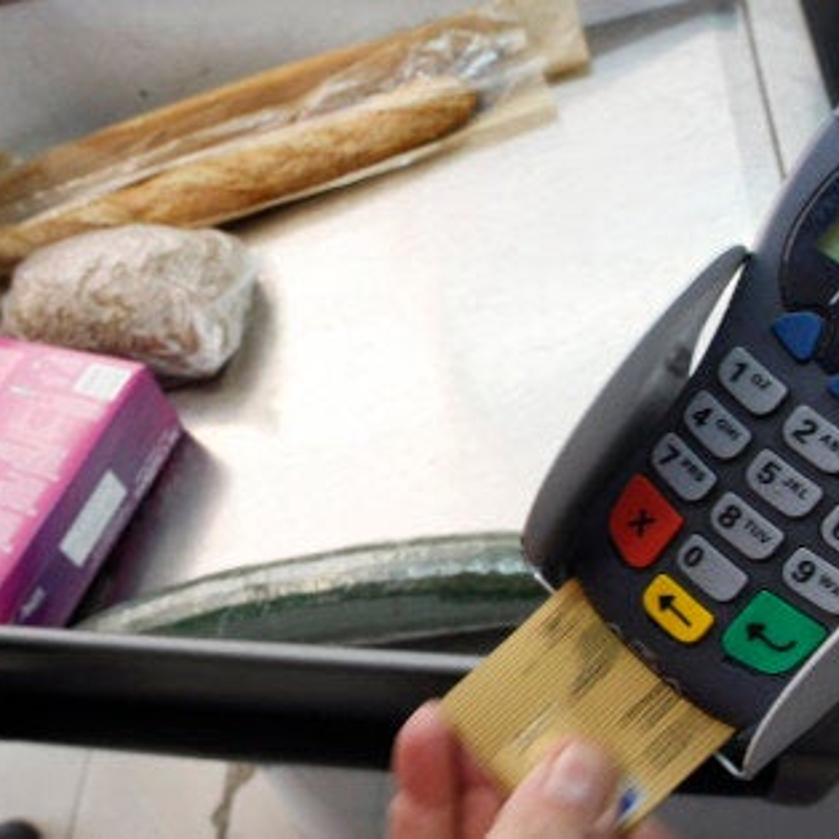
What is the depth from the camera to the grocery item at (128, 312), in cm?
72.6
